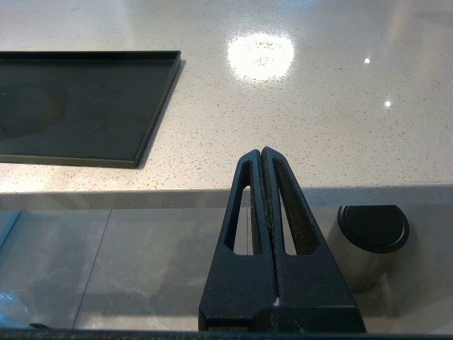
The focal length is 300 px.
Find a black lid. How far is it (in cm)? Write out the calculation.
Location: (373, 225)
Edge pixels: (340, 229), (408, 229)
Apparent size = 408 - 340 = 68 px
Actual size ≈ 17.9 cm
Depth = focal length · actual size / apparent size = 300 · 17.9 / 68 = 79.0 cm
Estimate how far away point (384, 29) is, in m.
0.51
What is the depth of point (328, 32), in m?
0.51
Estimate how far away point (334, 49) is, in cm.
48.1
